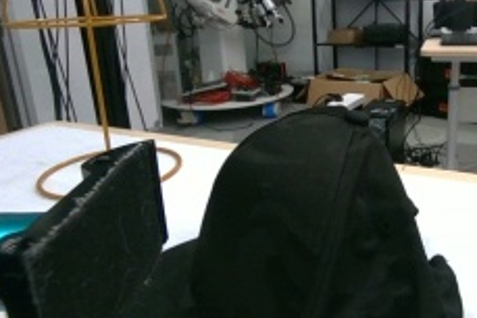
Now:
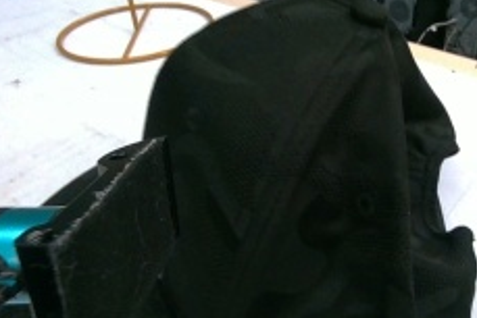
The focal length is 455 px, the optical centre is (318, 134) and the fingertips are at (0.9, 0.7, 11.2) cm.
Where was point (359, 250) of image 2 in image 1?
[388, 255]
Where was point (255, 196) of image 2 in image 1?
[322, 227]
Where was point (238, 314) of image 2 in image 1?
[318, 313]
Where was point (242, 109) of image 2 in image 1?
[301, 177]
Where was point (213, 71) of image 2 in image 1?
[271, 159]
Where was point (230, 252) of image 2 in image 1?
[311, 267]
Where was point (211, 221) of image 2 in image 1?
[293, 251]
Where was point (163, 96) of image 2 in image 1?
[232, 182]
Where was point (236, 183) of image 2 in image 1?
[308, 222]
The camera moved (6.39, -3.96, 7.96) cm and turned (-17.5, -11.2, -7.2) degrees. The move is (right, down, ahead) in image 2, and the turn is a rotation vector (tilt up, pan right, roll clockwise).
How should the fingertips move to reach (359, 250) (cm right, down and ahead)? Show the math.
Match in image 1: (388, 255)
Lens distortion: small
Without the rotation = (388, 255) rotated by (17.5, 11.2, 7.2) degrees = (472, 129)
Shift in y = 129 - 250 = -121 px
Pixels from centre = 129 - 134 = -5 px
Depth = (focal length * move down - pixels from centre * move ahead) / shift = (455 * (-3.96) - (-5) * 7.96) / (-121) = (-1801.8 - (-39.8)) / (-121) = -1762 / (-121) = 14.6 cm
Right of the camera = (x - centre x) * depth / focal length = (359 - 318) * 14.6 / 455 = 1.3 cm
Down from the camera = (y - centre y) * depth / focal length = (250 - 134) * 14.6 / 455 = 3.7 cm
Offset = (right, down, depth) - fingertips = (1.3, 3.7, 14.6) - (0.9, 0.7, 11.2) = (0.4, 3.0, 3.4) cm
Would closing now pinch that exact spot? no
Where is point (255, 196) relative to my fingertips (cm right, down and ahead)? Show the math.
Match in image 1: (322, 227)
Lens distortion: small
Without the rotation = (322, 227) rotated by (17.5, 11.2, 7.2) degrees = (409, 92)
Shift in x = 409 - 255 = 154 px
Pixels from centre = 409 - 318 = 91 px
Depth = (focal length * move right - pixels from centre * move ahead) / shift = (455 * 6.39 - 91 * 7.96) / 154 = (2907.45 - 724.36) / 154 = 2183.09 / 154 = 14.2 cm
Right of the camera = (x - centre x) * depth / focal length = (255 - 318) * 14.2 / 455 = -2.0 cm
Down from the camera = (y - centre y) * depth / focal length = (196 - 134) * 14.2 / 455 = 1.9 cm
Offset = (right, down, depth) - fingertips = (-2.0, 1.9, 14.2) - (0.9, 0.7, 11.2) = (-2.9, 1.2, 3.0) cm
Would closing now pinch that exact spot? no
